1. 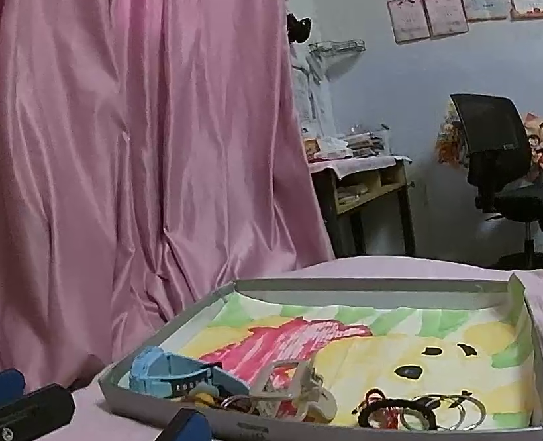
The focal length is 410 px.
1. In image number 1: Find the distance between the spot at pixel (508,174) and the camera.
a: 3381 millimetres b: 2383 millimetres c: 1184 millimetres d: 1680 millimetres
d
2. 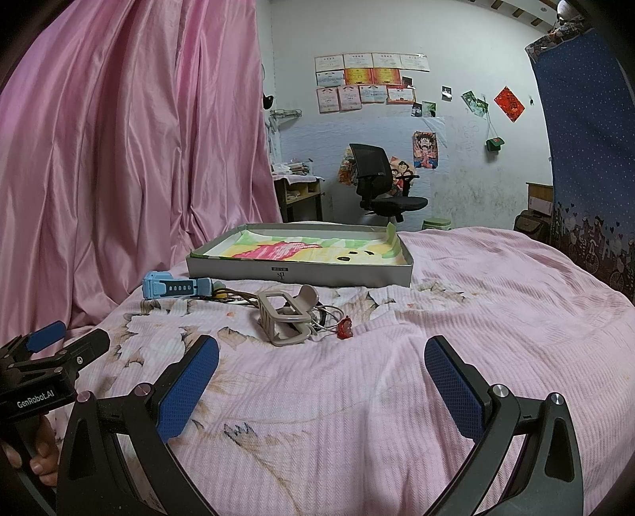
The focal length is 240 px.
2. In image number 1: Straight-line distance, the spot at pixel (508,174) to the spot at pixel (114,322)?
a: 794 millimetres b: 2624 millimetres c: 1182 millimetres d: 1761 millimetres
d
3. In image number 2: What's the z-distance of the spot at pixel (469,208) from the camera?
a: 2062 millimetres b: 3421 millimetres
a
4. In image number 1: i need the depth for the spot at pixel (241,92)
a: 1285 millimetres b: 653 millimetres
a
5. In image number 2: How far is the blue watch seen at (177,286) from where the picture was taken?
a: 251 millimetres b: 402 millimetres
a
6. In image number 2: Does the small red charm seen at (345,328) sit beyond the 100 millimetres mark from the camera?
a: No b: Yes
b
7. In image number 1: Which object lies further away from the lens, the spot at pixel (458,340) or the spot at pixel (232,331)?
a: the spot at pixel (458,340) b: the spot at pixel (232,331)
b
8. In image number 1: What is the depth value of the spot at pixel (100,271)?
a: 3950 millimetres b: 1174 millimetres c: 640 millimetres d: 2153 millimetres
c
